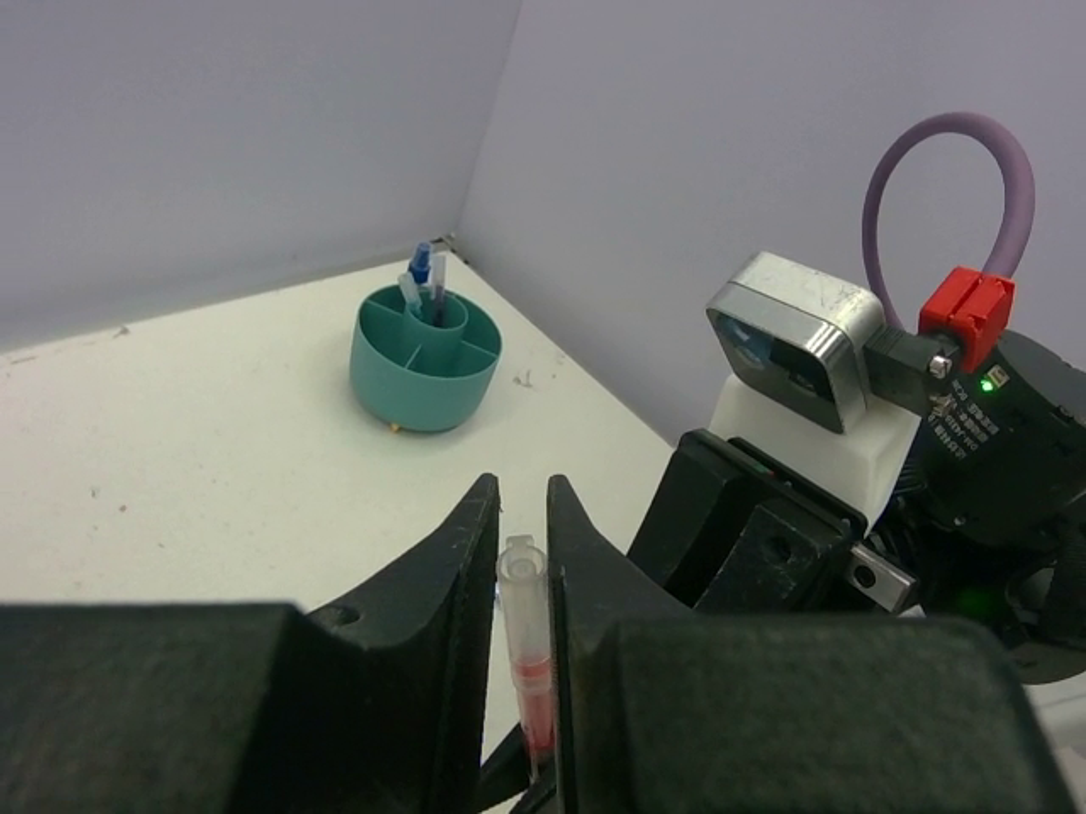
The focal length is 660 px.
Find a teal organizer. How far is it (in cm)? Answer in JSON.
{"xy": [419, 373], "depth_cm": 66.5}
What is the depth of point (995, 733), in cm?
3.1
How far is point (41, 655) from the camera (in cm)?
3.3
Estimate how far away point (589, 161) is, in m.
0.83
